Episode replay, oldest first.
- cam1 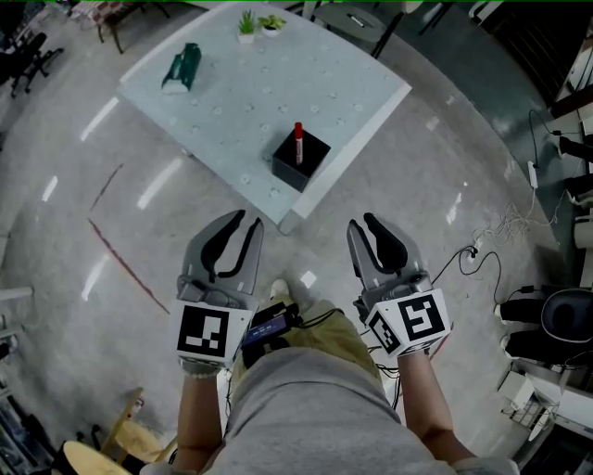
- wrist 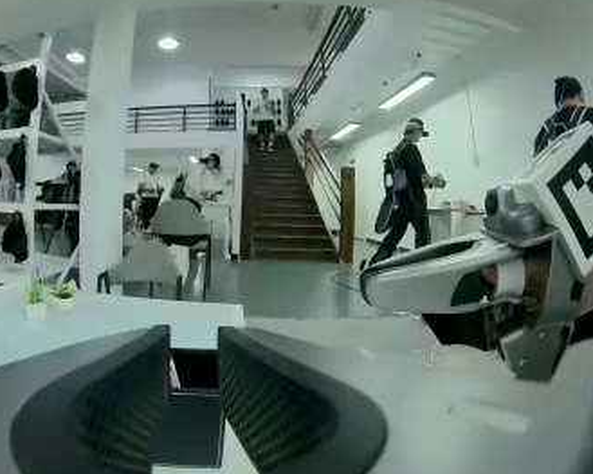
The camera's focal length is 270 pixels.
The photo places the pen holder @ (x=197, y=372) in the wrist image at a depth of 0.32 m.
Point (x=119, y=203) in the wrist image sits 1.55 m from the camera.
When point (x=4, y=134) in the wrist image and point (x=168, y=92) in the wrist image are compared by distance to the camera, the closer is point (x=4, y=134) in the wrist image.
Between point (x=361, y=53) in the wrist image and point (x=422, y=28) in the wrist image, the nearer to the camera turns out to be point (x=422, y=28) in the wrist image.
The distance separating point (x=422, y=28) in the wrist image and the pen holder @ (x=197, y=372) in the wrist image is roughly 3.20 m.
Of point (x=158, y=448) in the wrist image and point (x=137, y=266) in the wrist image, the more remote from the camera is point (x=137, y=266) in the wrist image.
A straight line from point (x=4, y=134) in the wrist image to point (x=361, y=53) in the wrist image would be 3.49 m long.
